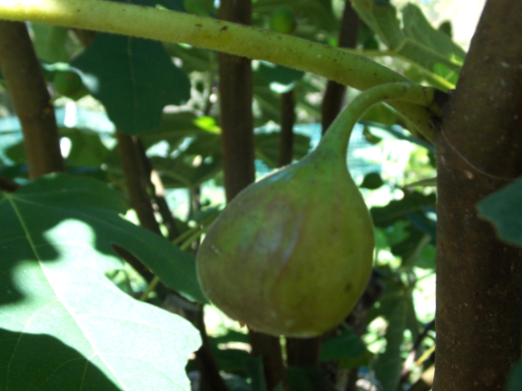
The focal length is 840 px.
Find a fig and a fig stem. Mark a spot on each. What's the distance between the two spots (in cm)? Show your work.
Fig: at (298, 238), depth ~ 19.4 cm
Fig stem: at (365, 103), depth ~ 20.7 cm
Offset across the image ~ 3.7 cm
Depth offset = 20.7 - 19.4 = 1.3 cm
Straight-line distance = sqrt(offset across the image**2 + depth offset**2) = sqrt(3.7**2 + 1.3**2) = 3.9 cm
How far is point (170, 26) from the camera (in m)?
0.22
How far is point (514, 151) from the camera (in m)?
0.21
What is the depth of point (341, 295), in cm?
19.6
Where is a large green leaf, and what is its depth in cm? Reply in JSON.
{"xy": [132, 80], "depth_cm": 44.4}
